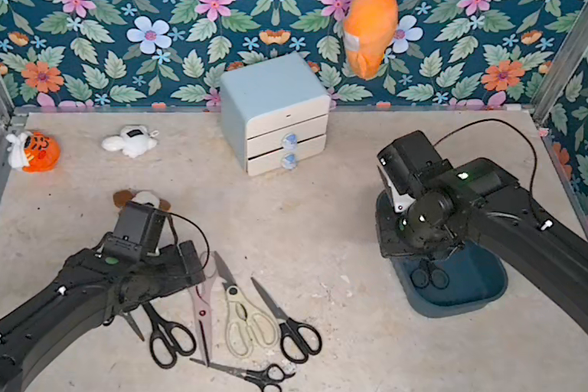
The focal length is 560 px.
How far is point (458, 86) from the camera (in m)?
1.23
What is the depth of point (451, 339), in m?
0.91
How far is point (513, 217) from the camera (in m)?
0.55
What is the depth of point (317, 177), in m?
1.13
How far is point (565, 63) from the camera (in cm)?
114.8
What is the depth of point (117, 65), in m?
1.18
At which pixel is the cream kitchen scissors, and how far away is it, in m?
(246, 322), 0.916 m
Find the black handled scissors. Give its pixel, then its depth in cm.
(299, 341), 90.1 cm
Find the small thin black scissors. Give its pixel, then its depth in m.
(269, 379), 0.860 m
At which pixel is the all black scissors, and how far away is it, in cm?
(168, 339), 90.2 cm
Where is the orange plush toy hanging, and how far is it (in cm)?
(372, 22), 98.3 cm
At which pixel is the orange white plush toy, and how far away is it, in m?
(32, 151), 1.082 m
